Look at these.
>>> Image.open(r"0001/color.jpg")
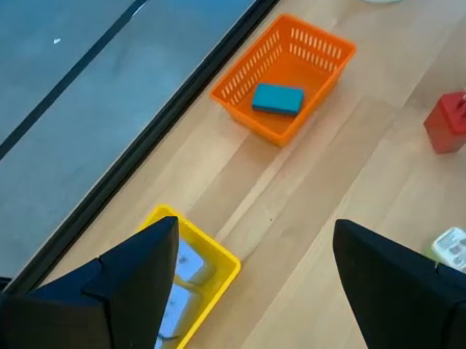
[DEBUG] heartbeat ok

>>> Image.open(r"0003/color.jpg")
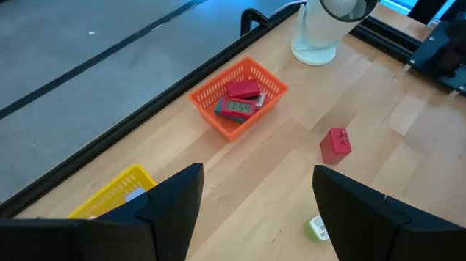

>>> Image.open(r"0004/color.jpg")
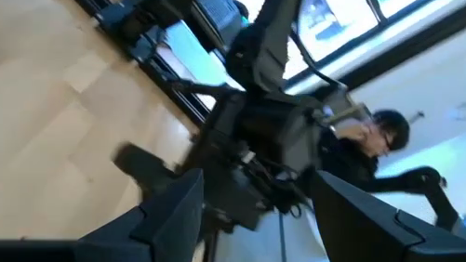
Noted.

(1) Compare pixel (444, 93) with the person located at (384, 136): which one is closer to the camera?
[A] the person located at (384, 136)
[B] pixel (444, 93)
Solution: [A] the person located at (384, 136)
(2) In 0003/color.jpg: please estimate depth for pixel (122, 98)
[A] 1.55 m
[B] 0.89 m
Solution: [A] 1.55 m
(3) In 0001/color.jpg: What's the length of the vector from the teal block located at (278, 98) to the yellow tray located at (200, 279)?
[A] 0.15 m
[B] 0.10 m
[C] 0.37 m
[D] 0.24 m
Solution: [D] 0.24 m
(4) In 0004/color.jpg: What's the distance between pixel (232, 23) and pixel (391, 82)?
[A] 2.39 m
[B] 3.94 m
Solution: [A] 2.39 m
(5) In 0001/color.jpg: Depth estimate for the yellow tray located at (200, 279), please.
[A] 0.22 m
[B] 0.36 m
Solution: [B] 0.36 m
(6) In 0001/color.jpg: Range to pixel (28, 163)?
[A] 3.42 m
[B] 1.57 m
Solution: [B] 1.57 m
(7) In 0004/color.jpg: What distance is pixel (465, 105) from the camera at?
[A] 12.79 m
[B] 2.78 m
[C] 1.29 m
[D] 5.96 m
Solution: [B] 2.78 m
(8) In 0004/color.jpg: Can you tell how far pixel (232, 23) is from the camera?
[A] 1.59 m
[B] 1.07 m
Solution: [B] 1.07 m
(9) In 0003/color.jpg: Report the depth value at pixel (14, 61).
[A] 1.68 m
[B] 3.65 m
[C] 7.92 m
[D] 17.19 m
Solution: [A] 1.68 m
